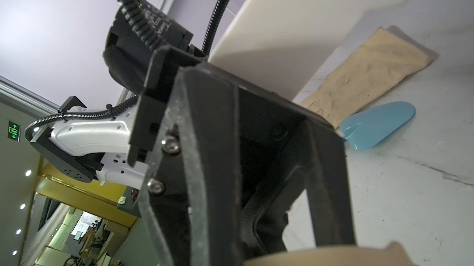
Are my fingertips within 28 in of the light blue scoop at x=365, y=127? yes
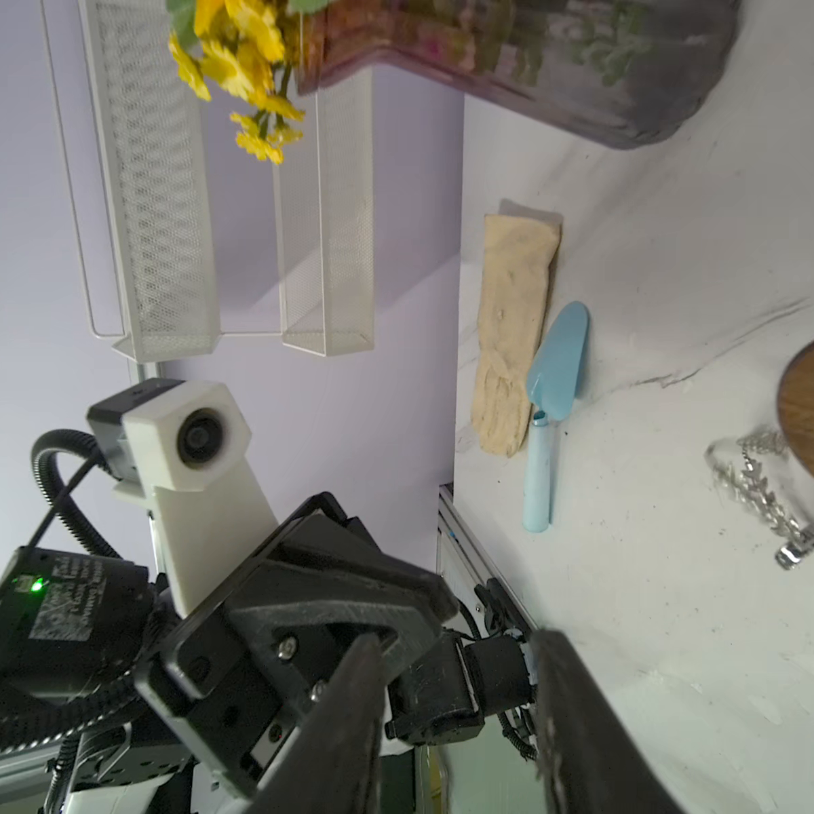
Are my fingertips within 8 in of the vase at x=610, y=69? no
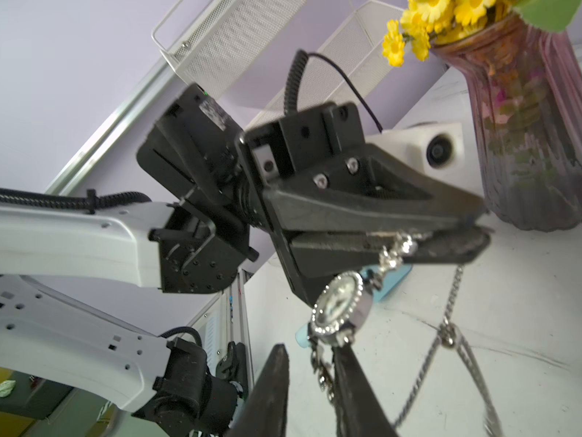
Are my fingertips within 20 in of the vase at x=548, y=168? yes
